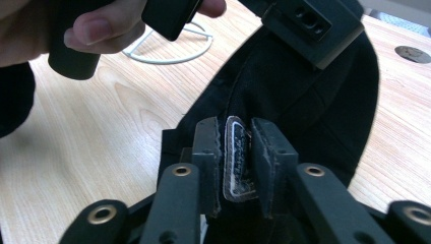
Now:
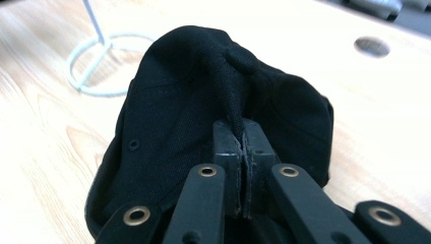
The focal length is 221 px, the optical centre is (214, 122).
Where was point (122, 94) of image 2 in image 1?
[167, 63]
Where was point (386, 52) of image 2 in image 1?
[427, 61]
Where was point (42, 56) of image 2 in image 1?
hidden
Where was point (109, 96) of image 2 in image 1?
[155, 63]
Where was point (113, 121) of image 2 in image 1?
[157, 84]
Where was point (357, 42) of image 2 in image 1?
[396, 50]
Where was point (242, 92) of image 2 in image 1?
moved
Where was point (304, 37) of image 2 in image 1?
hidden
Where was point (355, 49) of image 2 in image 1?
[394, 55]
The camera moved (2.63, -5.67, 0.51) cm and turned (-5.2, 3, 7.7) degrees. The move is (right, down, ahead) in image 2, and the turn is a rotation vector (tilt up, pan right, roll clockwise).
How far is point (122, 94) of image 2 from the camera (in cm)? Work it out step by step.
Match in image 1: (167, 63)
Lens distortion: small
Corrected for the turn = (167, 63) rotated by (5.2, -3, -7.7) degrees = (144, 48)
Shift in y = 48 − 94 = -46 px
Pixels from centre = 48 − 122 = -74 px
Depth = (focal length × move down − pixels from centre × move ahead) / shift = (221 × (-5.67) − (-74) × 0.51) / (-46) = (-1253.07 − (-37.74)) / (-46) = -1215.33 / (-46) = 26.4 cm
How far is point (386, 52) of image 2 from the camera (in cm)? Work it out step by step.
Match in image 1: (427, 61)
Lens distortion: small
Corrected for the turn = (427, 61) rotated by (5.2, -3, -7.7) degrees = (401, 15)
Shift in y = 15 − 52 = -37 px
Pixels from centre = 15 − 122 = -107 px
Depth = (focal length × move down − pixels from centre × move ahead) / shift = (221 × (-5.67) − (-107) × 0.51) / (-37) = (-1253.07 − (-54.57)) / (-37) = -1198.5 / (-37) = 32.4 cm
